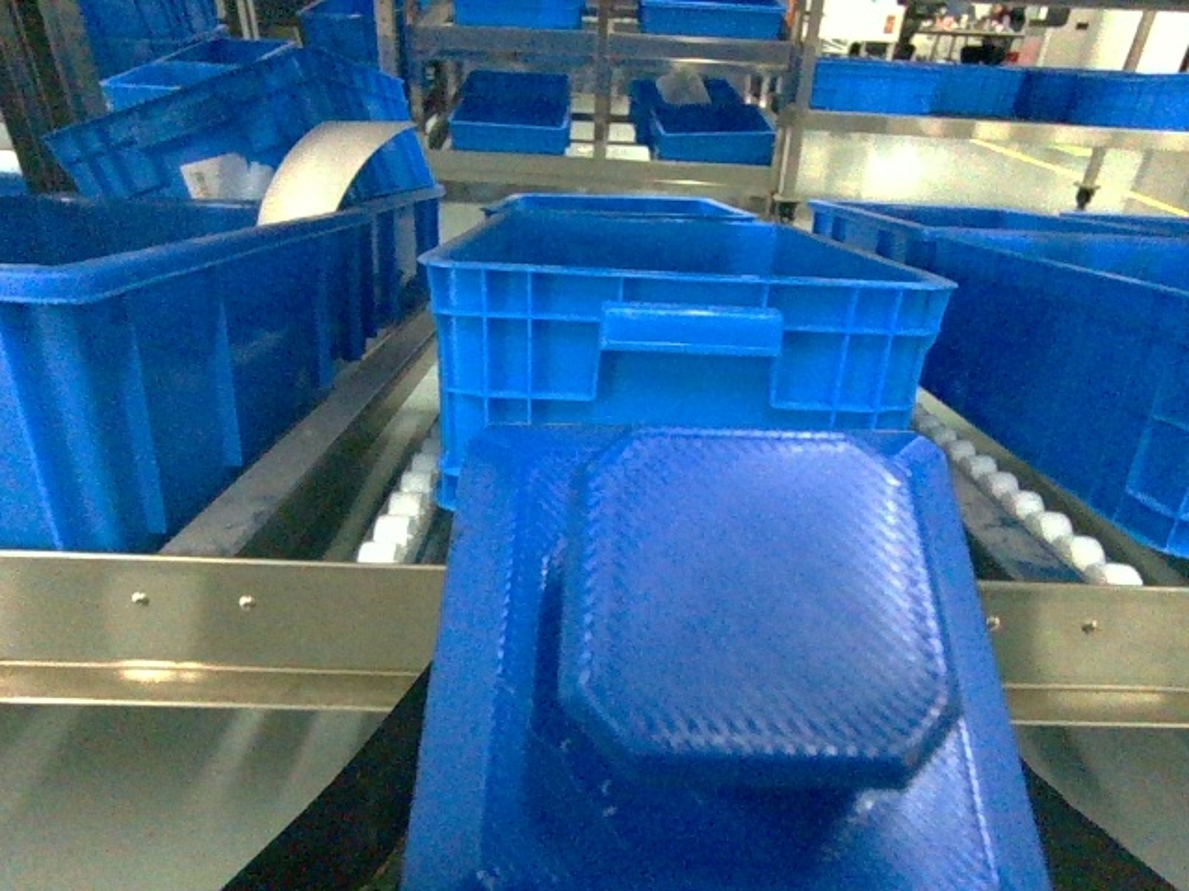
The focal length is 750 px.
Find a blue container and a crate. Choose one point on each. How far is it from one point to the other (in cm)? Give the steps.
Blue container: pixel (662, 719), depth ≈ 6.3 cm
Crate: pixel (576, 316), depth ≈ 43.1 cm
Gap in the image plane ≈ 10.9 cm
Depth gap = 43.1 - 6.3 = 36.8 cm
Straight-line distance = √(gap in the image plane² + depth gap²) = √(10.9² + 36.8²) = 38.4 cm
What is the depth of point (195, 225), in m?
0.769
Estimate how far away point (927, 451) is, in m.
0.071
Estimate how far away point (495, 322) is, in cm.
43.7
